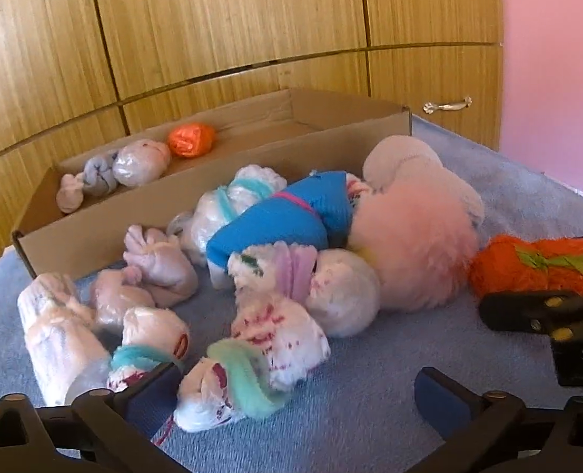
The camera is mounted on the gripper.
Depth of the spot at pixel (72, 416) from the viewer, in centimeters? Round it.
Maybe 8 cm.
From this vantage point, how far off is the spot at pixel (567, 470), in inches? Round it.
Somewhere near 2 in.
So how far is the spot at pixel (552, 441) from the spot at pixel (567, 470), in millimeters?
~11 mm
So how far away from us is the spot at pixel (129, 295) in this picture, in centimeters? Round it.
Maybe 19 cm.
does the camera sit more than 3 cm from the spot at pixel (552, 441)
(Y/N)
Y
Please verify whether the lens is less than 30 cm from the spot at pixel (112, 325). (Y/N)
Y
